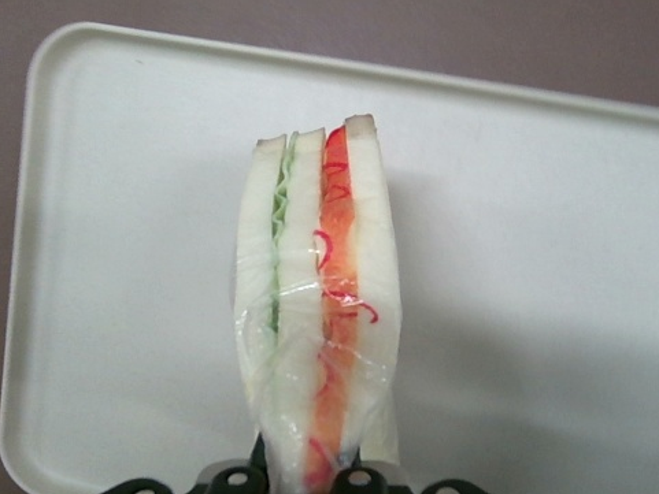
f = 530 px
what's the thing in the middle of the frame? a wrapped sandwich
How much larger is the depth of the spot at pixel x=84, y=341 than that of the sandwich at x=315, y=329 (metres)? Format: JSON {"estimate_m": 0.155}
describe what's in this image A plastic-wrapped sandwich with green and orange-red layers is at the gripper, above a pale tray on a brownish surface.
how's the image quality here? a bit soft and grainy, dim lighting
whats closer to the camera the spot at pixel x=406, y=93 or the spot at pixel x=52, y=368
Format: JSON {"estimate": "spot at pixel x=406, y=93"}
